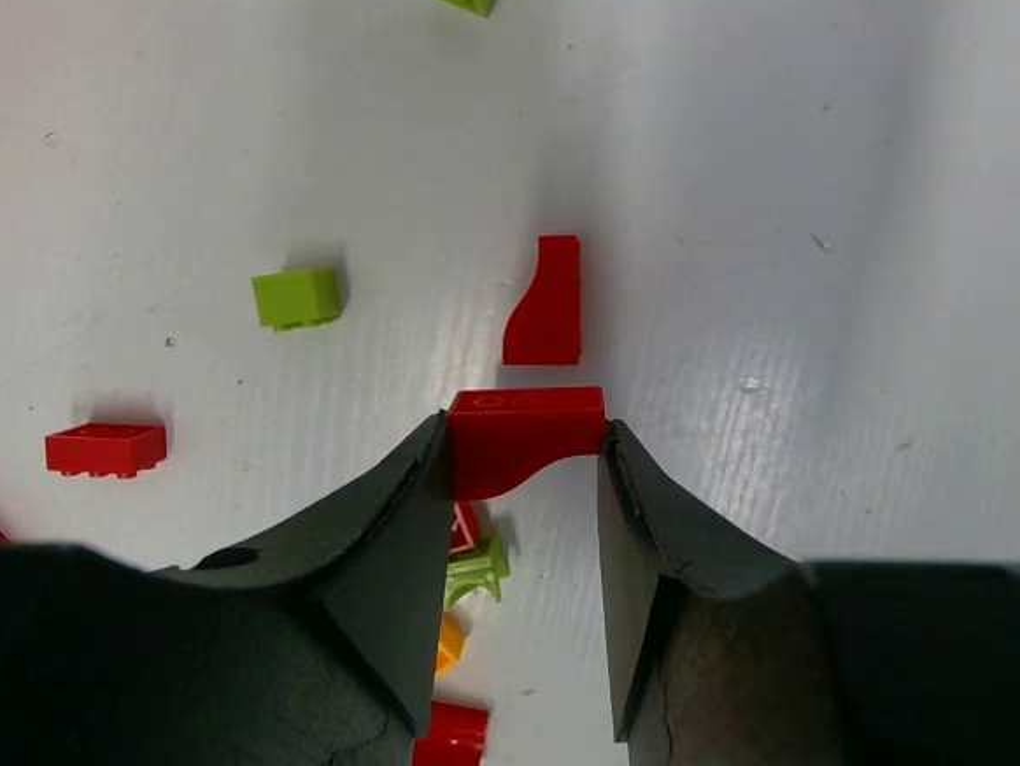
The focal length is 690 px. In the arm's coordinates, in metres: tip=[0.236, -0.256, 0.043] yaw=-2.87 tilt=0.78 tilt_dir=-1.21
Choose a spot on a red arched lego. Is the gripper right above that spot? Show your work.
Red arched lego: at (544, 326)
Spot straight below the gripper: (527, 431)
Gap right in the picture ≈ 0.001 m
Gap up in the picture ≈ 0.022 m
Picture right, in the arm's axes = (cos(yaw), sin(yaw)) = (cos(-2.87), sin(-2.87)) = (-0.963, -0.268)
Picture up, in the arm's axes = (-sin(yaw), cos(yaw)) = (0.268, -0.963)
Move = gap right × picture right + gap up × picture up = 0.001 × (-0.963, -0.268) + 0.022 × (0.268, -0.963) = (0.005, -0.021) m
Target = tip + move = (0.236, -0.256) + (0.005, -0.021) = (0.241, -0.277) m
Length of the move = √(0.005² + (-0.021)²) = 0.022 m
Lined up (within 0.02 m)? 0.022 ≥ 0.02, so no
